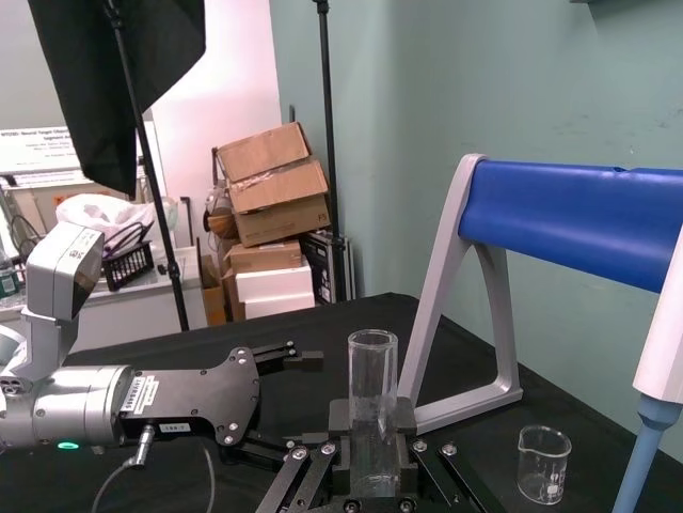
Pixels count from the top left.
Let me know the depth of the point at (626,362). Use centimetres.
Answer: The depth is 70.4 cm.
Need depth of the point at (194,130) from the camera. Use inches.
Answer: Depth: 96.4 in.
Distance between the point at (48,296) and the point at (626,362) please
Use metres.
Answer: It's about 0.811 m.
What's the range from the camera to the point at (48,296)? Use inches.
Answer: About 8.7 in.
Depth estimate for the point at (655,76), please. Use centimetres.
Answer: 59.4 cm or so.
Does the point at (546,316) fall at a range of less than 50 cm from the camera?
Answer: no
